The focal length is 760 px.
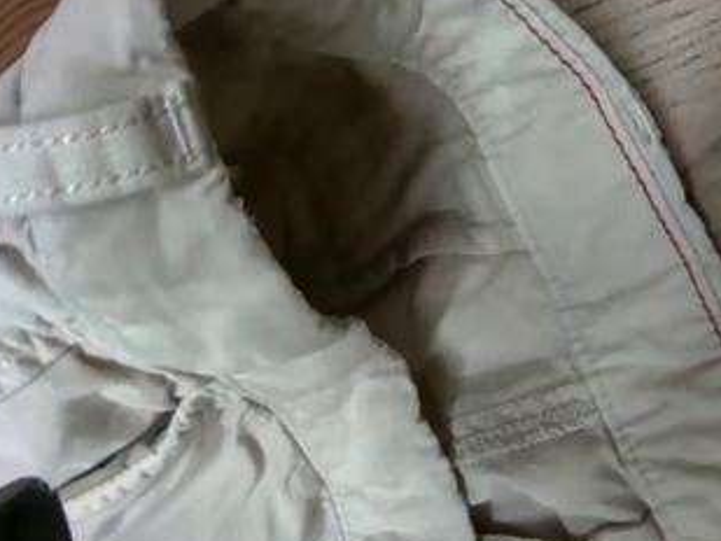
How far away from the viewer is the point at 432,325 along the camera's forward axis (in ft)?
0.584

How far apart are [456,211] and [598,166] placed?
0.034 metres

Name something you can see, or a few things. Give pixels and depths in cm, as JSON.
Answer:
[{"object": "waistband", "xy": [376, 294], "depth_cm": 18.6}]

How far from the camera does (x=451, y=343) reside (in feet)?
0.582

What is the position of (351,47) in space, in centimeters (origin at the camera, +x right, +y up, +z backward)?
(-0.2, 4.7, -16.1)

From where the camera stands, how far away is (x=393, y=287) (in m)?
0.183

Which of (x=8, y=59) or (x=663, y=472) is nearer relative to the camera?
(x=663, y=472)

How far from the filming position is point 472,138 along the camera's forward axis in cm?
16.7

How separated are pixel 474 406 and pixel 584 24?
9.3 cm

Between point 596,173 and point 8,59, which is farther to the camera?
point 8,59

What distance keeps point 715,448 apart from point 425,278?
0.247ft

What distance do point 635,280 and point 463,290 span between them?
0.039 m

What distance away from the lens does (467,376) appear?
0.586ft

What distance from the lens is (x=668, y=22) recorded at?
6.35 inches

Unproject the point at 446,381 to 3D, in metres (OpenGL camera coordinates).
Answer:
(0.021, -0.026, -0.180)

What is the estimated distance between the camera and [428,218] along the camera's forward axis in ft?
0.581

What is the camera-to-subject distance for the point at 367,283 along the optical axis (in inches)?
7.37
